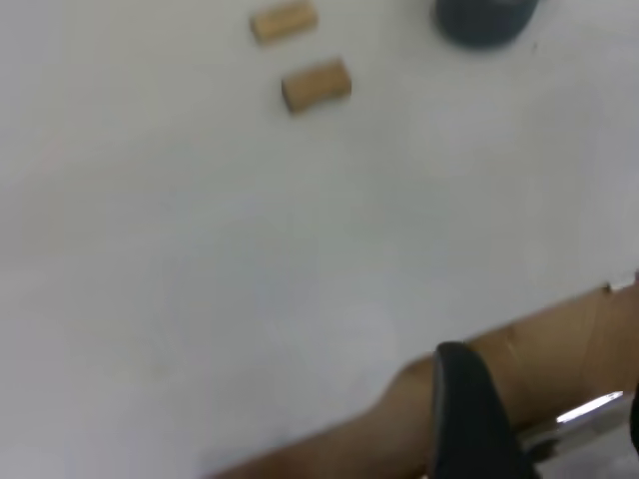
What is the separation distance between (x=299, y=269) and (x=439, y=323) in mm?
133

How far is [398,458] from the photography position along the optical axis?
0.51 meters

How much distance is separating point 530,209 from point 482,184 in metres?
0.05

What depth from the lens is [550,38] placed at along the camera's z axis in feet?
1.99

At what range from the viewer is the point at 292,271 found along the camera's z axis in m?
0.55

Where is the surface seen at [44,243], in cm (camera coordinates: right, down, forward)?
(-24.8, -0.2, 54.3)

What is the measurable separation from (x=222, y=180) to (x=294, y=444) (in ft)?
0.80

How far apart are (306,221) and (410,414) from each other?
193mm

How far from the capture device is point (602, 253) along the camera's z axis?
55.8 cm

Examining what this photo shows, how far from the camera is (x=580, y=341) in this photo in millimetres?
543

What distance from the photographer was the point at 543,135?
582 mm

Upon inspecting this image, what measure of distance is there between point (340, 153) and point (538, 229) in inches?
7.64

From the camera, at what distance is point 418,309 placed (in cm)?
54.1

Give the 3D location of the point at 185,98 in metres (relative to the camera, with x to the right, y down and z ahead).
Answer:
(-0.133, -0.141, 0.580)

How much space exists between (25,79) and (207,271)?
254mm

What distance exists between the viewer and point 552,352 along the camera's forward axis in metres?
0.54

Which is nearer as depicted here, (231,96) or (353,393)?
(353,393)

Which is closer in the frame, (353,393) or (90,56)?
(353,393)

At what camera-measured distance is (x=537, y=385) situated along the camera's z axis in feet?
1.76

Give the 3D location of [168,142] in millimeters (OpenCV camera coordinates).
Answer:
(-147, -97, 569)
